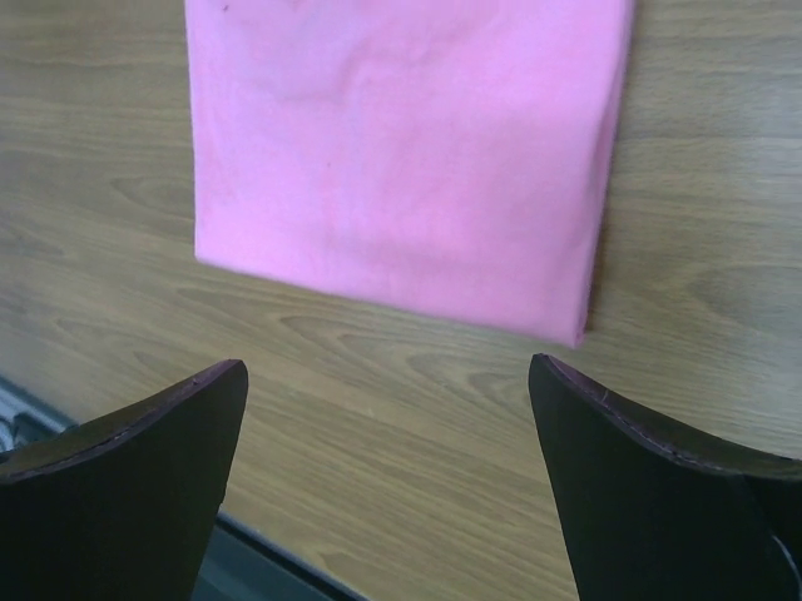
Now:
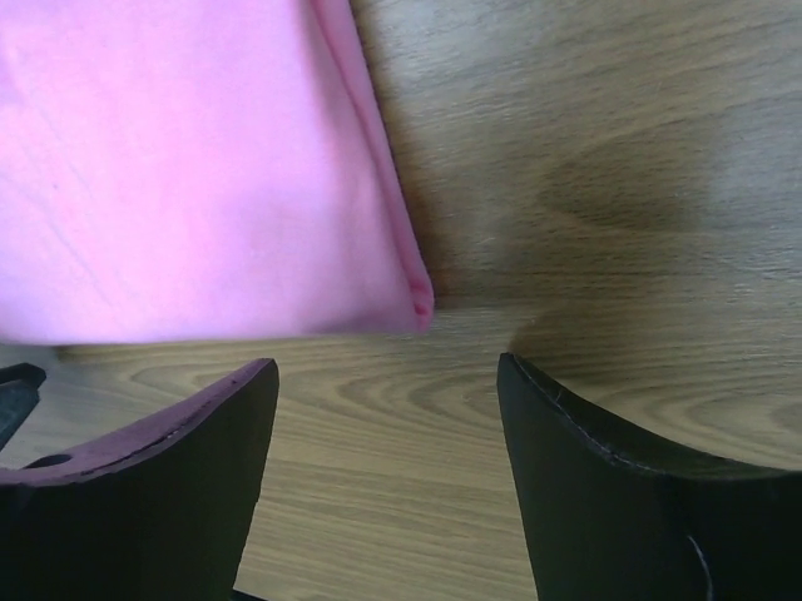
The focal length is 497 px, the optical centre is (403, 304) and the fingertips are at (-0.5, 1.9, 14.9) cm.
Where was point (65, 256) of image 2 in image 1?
[305, 212]
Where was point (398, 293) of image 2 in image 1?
[572, 316]
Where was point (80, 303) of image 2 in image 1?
[300, 247]
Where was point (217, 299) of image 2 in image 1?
[425, 279]
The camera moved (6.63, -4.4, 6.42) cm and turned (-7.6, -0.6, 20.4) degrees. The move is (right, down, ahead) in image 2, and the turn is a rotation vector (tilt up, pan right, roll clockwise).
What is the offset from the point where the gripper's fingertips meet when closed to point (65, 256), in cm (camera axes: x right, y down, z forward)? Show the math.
In image 1: (305, 212)
Lens distortion: small
With the camera's turn undone = (305, 212) rotated by (7.6, 0.6, -20.4) degrees = (269, 184)
Disparity in x = 269 − 65 = 204 px
Pixels from centre = 269 − 403 = -134 px
Depth = (focal length × move right − pixels from centre × move ahead) / disparity = (497 × 6.63 − (-134) × 6.42) / 204 = (3295.11 − (-860.28)) / 204 = 4155.39 / 204 = 20.4 cm
Right of the camera ≈ -14.1 cm
Down from the camera ≈ -2.0 cm
Offset = (right, down, depth) − fingertips = (-14.1, -2.0, 20.4) − (-0.5, 1.9, 14.9) = (-13.6, -3.9, 5.5) cm
Would the fingertips close on that exact spot? no
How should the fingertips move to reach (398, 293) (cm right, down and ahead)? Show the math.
In image 1: (572, 316)
Lens distortion: small
With the camera's turn undone = (572, 316) rotated by (7.6, 0.6, -20.4) degrees = (562, 189)
Disparity in x = 562 − 398 = 164 px
Pixels from centre = 562 − 403 = 159 px
Depth = (focal length × move right − pixels from centre × move ahead) / disparity = (497 × 6.63 − 159 × 6.42) / 164 = (3295.11 − 1020.78) / 164 = 2274.33 / 164 = 13.9 cm
Right of the camera = (x − centre x) × depth / focal length = (398 − 403) × 13.9 / 497 = -0.1 cm
Down from the camera = (y − centre y) × depth / focal length = (293 − 304) × 13.9 / 497 = -0.3 cm
Offset = (right, down, depth) − fingertips = (-0.1, -0.3, 13.9) − (-0.5, 1.9, 14.9) = (0.4, -2.2, -1.0) cm
Would the fingertips close on that exact spot? no
